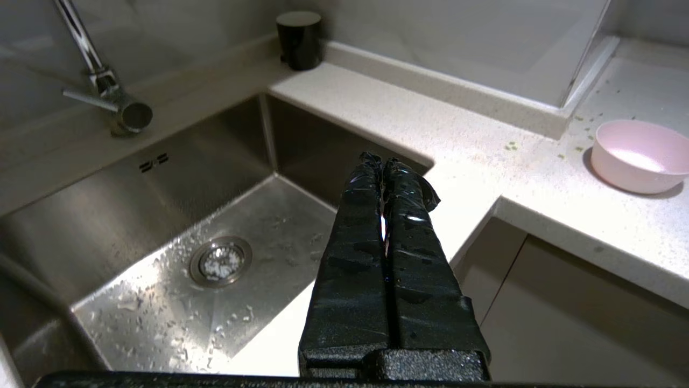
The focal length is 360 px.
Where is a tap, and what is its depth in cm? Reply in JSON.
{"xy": [132, 113], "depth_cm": 50.6}
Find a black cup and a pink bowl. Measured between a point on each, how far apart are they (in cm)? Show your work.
Black cup: pixel (300, 22), depth ≈ 66.5 cm
Pink bowl: pixel (639, 155), depth ≈ 50.6 cm
Difference across the image ≈ 57.6 cm
Depth difference = 66.5 − 50.6 = 15.9 cm
Distance = √(difference across the image² + depth difference²) = √(57.6² + 15.9²) = 59.8 cm
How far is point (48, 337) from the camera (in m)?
0.509
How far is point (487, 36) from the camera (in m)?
0.537
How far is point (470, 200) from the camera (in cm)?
45.0
